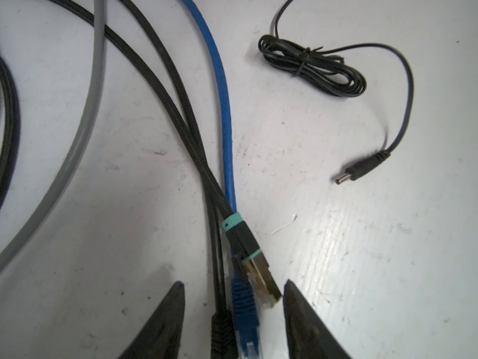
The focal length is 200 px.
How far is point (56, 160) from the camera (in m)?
0.136
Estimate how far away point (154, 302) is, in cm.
11.8
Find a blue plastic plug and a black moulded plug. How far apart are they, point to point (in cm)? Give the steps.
Blue plastic plug: at (246, 310), depth ≈ 10.6 cm
Black moulded plug: at (221, 330), depth ≈ 10.3 cm
Difference in the image plane ≈ 1.5 cm
Depth difference = 10.6 - 10.3 = 0.3 cm
Total distance = sqrt(difference in the image plane^2 + depth difference^2) = sqrt(1.5^2 + 0.3^2) = 1.5 cm
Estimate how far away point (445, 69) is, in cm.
13.3
